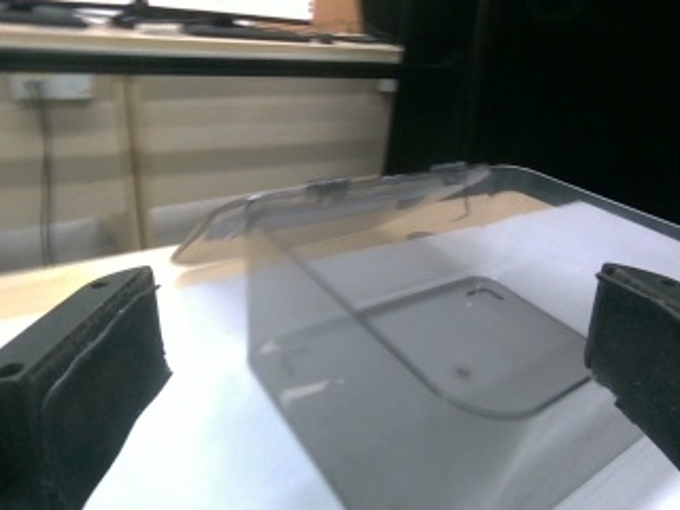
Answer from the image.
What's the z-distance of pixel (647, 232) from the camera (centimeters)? 28.3 cm.
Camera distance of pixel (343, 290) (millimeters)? 322 mm.
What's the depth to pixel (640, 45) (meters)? 1.024 m.
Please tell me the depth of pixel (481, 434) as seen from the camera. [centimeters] 13.6 cm.
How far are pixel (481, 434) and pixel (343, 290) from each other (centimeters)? 19.2 cm.
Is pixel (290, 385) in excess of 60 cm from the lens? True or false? False.
